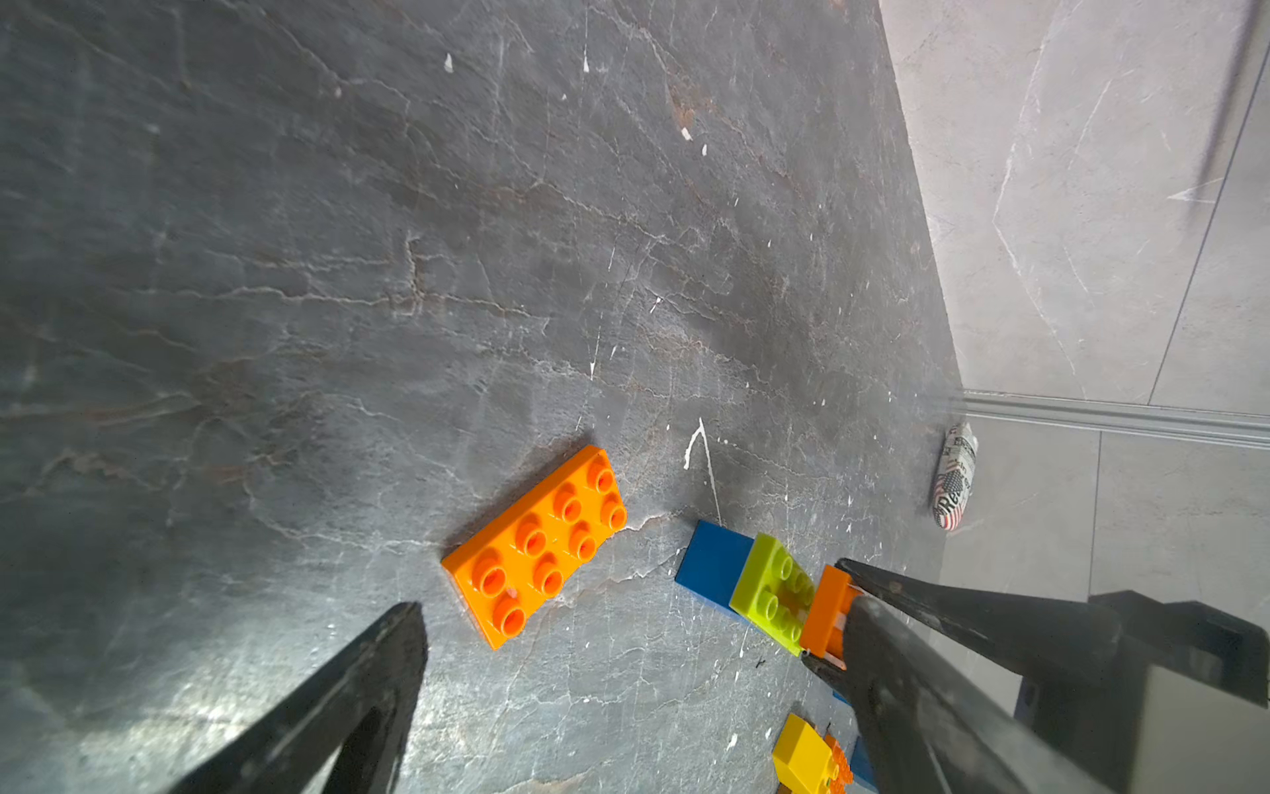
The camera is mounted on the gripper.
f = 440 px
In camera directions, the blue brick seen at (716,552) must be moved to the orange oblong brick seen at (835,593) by 4 cm to the right, 0 cm down and 4 cm back.
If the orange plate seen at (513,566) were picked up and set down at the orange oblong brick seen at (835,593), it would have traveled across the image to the right.
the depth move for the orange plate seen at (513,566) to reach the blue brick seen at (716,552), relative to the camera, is farther
